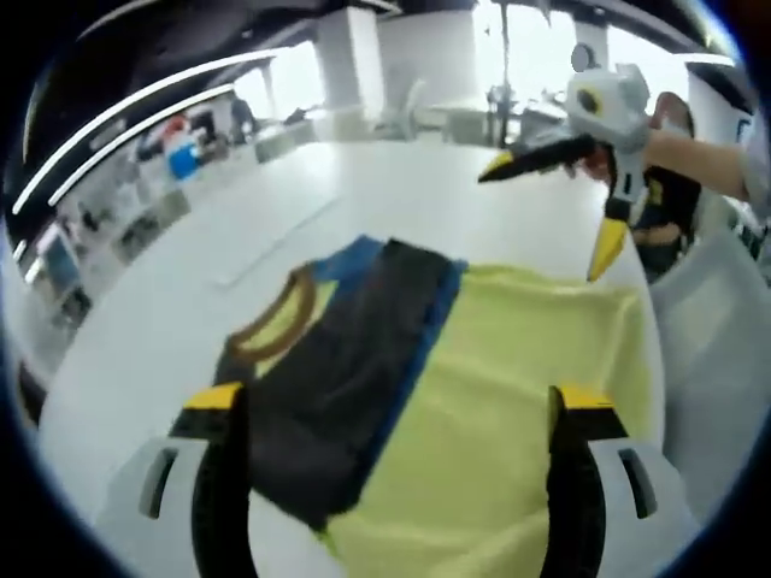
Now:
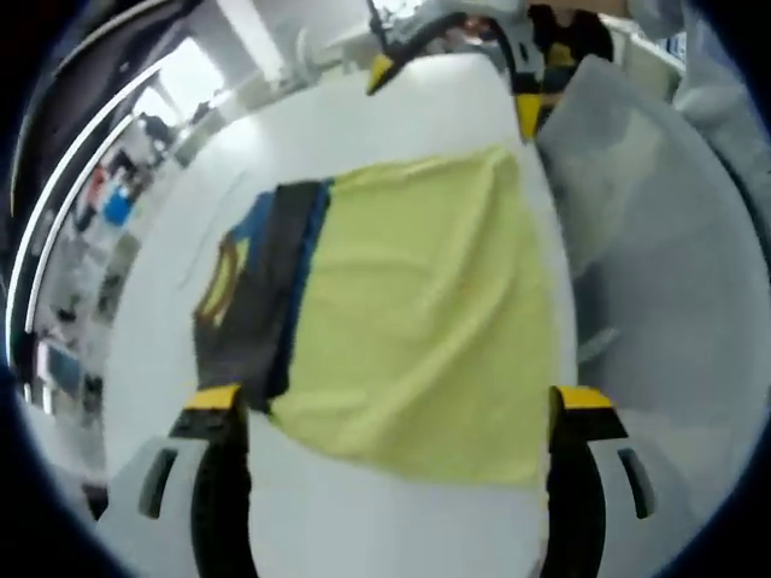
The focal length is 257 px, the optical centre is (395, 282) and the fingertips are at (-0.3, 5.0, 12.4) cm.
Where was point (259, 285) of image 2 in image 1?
[341, 357]
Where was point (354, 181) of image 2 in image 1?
[493, 278]
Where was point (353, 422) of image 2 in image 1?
[444, 565]
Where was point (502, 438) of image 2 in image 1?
out of view
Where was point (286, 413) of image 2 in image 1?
[346, 537]
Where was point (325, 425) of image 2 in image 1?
[401, 562]
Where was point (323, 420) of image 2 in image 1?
[399, 557]
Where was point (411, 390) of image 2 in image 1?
[515, 542]
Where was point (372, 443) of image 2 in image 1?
out of view
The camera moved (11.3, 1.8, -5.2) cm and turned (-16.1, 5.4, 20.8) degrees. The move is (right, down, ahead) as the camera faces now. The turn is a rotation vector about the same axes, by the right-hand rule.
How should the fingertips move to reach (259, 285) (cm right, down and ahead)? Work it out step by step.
Match in image 1: (341, 357)
Lens distortion: too large to triangulate
Depth by eye ≈ 28.3 cm
Right of the camera ≈ -16.6 cm
Down from the camera ≈ 0.4 cm
Offset = (right, down, depth) − fingertips = (-16.6, 0.4, 28.3) − (-0.3, 5.0, 12.4) = (-16.3, -4.6, 15.9) cm
If I closed now, would that point be between the fingertips? no
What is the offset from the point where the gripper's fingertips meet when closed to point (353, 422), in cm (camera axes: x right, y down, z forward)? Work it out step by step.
Match in image 1: (444, 565)
Lens distortion: too large to triangulate
Depth by eye ≈ 18.7 cm
Right of the camera ≈ -3.4 cm
Down from the camera ≈ 11.5 cm
Offset = (right, down, depth) − fingertips = (-3.4, 11.5, 18.7) − (-0.3, 5.0, 12.4) = (-3.1, 6.5, 6.3) cm
If I closed now, would that point be between the fingertips? no
